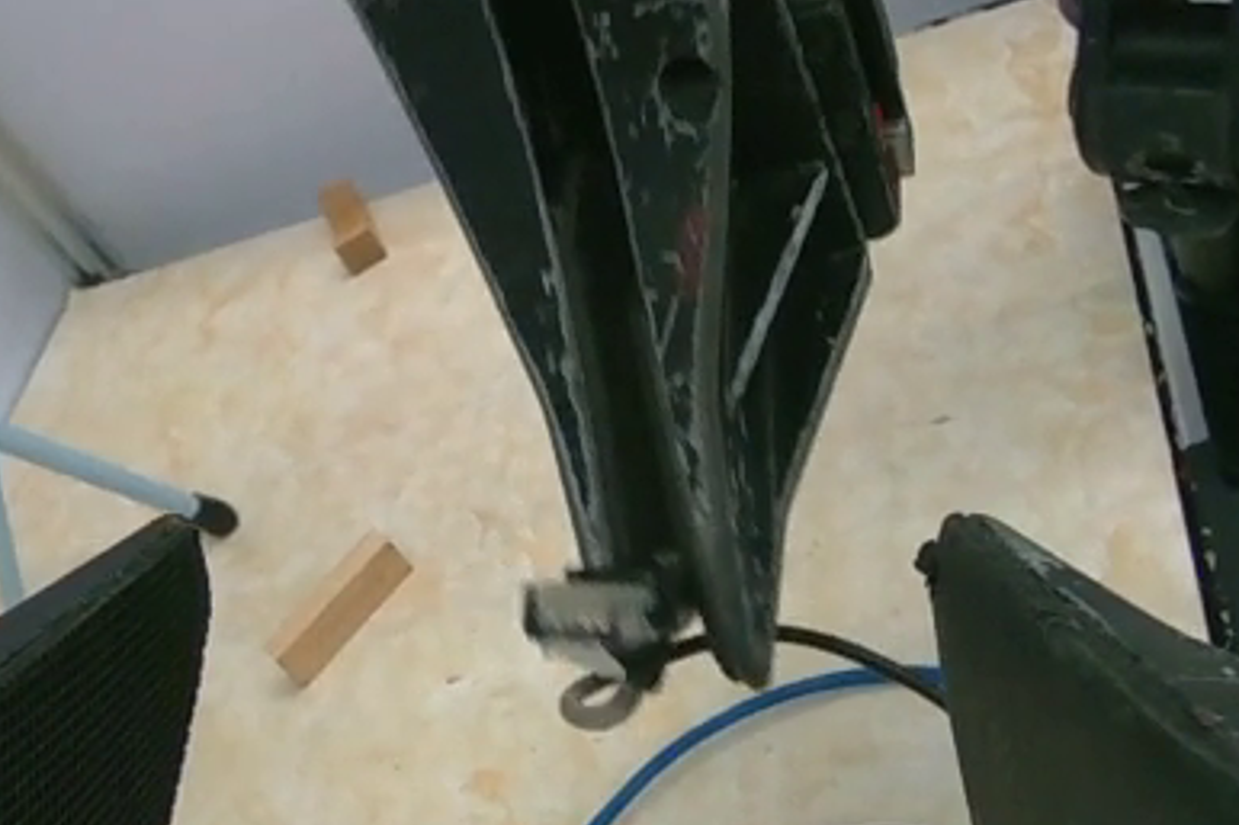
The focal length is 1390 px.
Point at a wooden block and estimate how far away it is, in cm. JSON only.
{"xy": [373, 566], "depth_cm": 64.6}
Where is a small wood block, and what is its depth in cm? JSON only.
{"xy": [354, 229], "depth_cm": 86.1}
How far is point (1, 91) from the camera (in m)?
0.962
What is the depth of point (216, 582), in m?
0.722
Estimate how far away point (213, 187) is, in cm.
100.1
